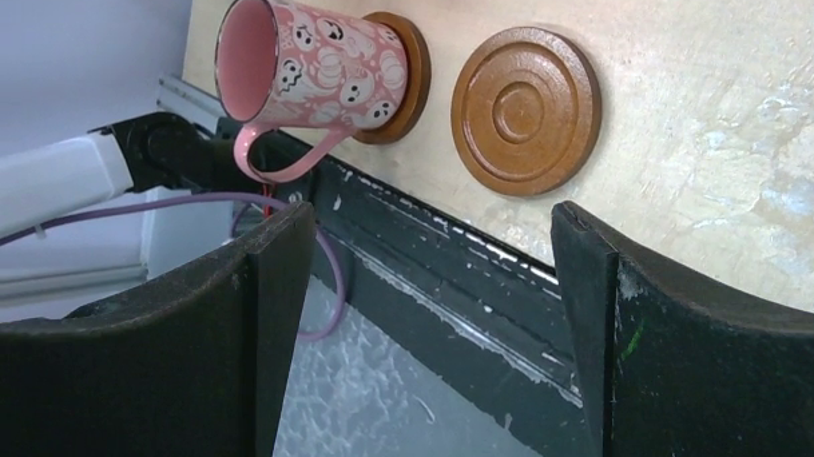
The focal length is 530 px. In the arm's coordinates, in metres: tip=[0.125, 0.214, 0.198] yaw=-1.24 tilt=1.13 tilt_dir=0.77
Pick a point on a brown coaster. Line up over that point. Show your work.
Brown coaster: pixel (527, 111)
Going straight down, the gripper lands at: (666, 200)
Offset right in the picture: about -0.083 m
Offset up in the picture: about 0.057 m
Picture right, in the arm's axes = (cos(yaw), sin(yaw)) = (cos(-1.24), sin(-1.24)) = (0.325, -0.946)
Picture up, in the arm's axes = (-sin(yaw), cos(yaw)) = (0.946, 0.325)
Move = offset right * picture right + offset up * picture up = -0.083 * (0.325, -0.946) + 0.057 * (0.946, 0.325) = (0.027, 0.097) m
Goal = tip + move = (0.125, 0.214) + (0.027, 0.097) = (0.152, 0.311) m
Length of the move = sqrt(0.027^2 + 0.097^2) = 0.101 m
Lined up already (within 0.02 m)? 0.101 >= 0.02, so no
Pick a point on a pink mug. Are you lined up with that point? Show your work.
Pink mug: pixel (298, 64)
Going straight down, the gripper lands at: (666, 200)
Offset right in the picture: about -0.181 m
Offset up in the picture: about 0.086 m
Picture right, in the arm's axes = (cos(yaw), sin(yaw)) = (cos(-1.24), sin(-1.24)) = (0.325, -0.946)
Picture up, in the arm's axes = (-sin(yaw), cos(yaw)) = (0.946, 0.325)
Move = offset right * picture right + offset up * picture up = -0.181 * (0.325, -0.946) + 0.086 * (0.946, 0.325) = (0.023, 0.199) m
Goal = tip + move = (0.125, 0.214) + (0.023, 0.199) = (0.148, 0.413) m
Length of the move = sqrt(0.023^2 + 0.199^2) = 0.200 m
Lined up (within 0.02 m)? 0.200 >= 0.02, so no
